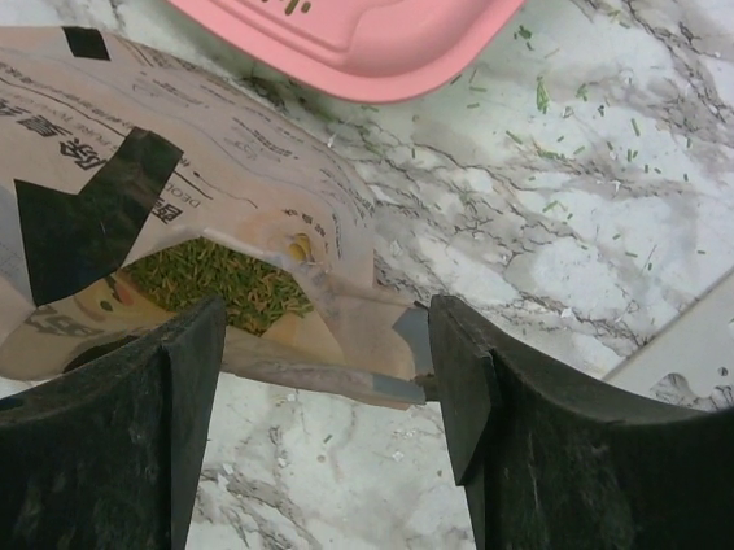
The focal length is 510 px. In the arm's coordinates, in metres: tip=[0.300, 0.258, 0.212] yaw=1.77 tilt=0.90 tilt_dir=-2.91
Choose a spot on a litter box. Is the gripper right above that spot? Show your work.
Litter box: at (368, 14)
Spot straight below the gripper: (347, 272)
Offset right in the picture ~ 0.014 m
Offset up in the picture ~ 0.125 m
Picture right, in the arm's axes = (cos(yaw), sin(yaw)) = (cos(1.77), sin(1.77)) = (-0.198, 0.980)
Picture up, in the arm's axes = (-sin(yaw), cos(yaw)) = (-0.980, -0.198)
Move = offset right * picture right + offset up * picture up = 0.014 * (-0.198, 0.980) + 0.125 * (-0.980, -0.198) = (-0.125, -0.011) m
New position = tip + move = (0.300, 0.258) + (-0.125, -0.011) = (0.175, 0.247) m
Length of the move = sqrt((-0.125)**2 + (-0.011)**2) = 0.125 m
Lined up (within 0.02 m)? 0.125 >= 0.02, so no
